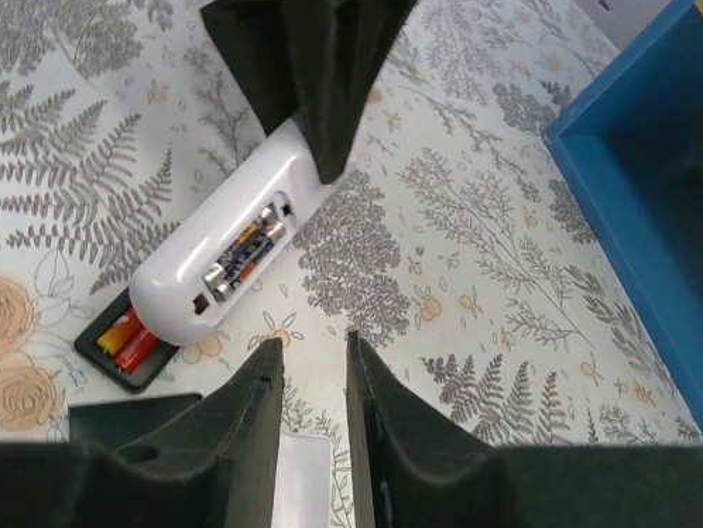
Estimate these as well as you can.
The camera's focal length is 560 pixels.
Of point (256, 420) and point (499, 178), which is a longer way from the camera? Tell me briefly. For point (256, 420) versus point (499, 178), the deeper object is point (499, 178).
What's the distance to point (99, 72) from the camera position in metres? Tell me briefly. Point (99, 72) lies at roughly 0.315 m from the camera.
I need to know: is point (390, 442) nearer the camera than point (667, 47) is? Yes
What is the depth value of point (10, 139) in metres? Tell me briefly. The z-distance from the camera to point (10, 139) is 0.275 m.
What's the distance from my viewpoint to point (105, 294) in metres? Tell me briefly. The camera is separated from point (105, 294) by 0.255 m.
